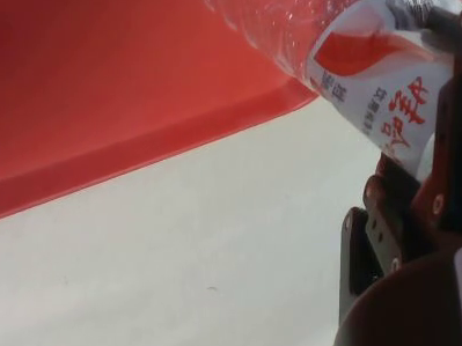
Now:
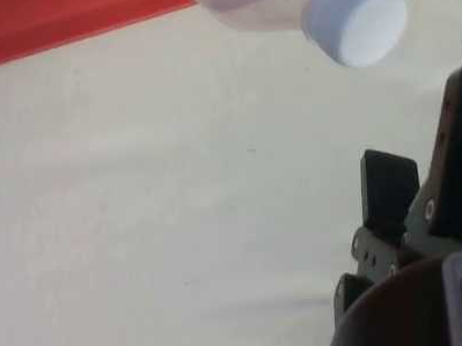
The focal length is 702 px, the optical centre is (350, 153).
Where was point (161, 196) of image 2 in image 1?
[115, 344]
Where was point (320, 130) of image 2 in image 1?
[286, 256]
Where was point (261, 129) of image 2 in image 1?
[232, 260]
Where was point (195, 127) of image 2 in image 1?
[169, 266]
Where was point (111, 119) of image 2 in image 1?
[85, 265]
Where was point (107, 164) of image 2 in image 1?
[66, 317]
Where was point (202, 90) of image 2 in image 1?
[186, 225]
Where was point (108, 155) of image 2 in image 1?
[70, 306]
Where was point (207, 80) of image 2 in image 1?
[194, 214]
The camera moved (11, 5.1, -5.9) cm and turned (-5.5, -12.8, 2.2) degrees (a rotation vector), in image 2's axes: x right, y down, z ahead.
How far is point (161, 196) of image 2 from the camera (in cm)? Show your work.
In image 1: (115, 344)
Lens distortion: small
Corrected for the turn = (115, 344) rotated by (5.5, 12.8, -2.2) degrees = (289, 271)
Disparity in x = 289 - 161 = 128 px
Pixels from centre = 289 - 350 = -61 px
Depth = (focal length * move right - pixels from centre * move ahead) / disparity = (702 * 11 - (-61) * (-5.9)) / 128 = (7722 - 359.9) / 128 = 7362.1 / 128 = 57.5 cm
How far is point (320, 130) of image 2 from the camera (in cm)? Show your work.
In image 1: (286, 256)
Lens distortion: small
Corrected for the turn = (286, 256) rotated by (5.5, 12.8, -2.2) degrees = (446, 187)
Disparity in x = 446 - 320 = 126 px
Pixels from centre = 446 - 350 = 96 px
Depth = (focal length * move right - pixels from centre * move ahead) / disparity = (702 * 11 - 96 * (-5.9)) / 126 = (7722 - (-566.4)) / 126 = 8288.4 / 126 = 65.8 cm
